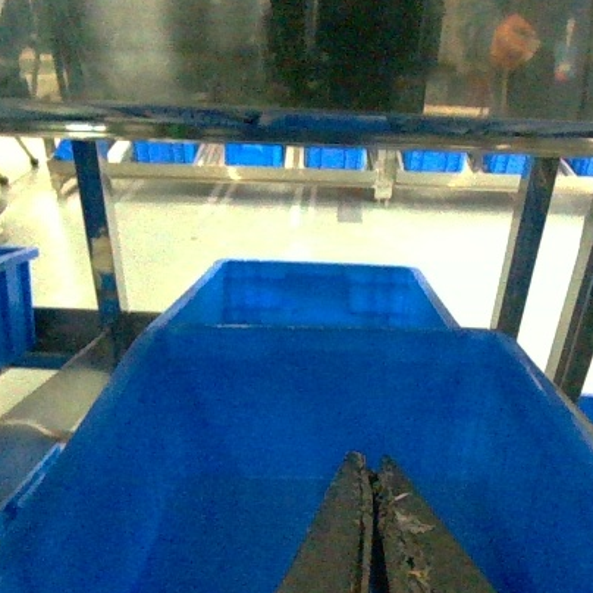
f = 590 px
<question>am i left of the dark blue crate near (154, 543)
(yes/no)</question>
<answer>no</answer>
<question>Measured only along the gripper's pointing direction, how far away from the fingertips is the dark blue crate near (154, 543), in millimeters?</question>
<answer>It's 263 mm.</answer>
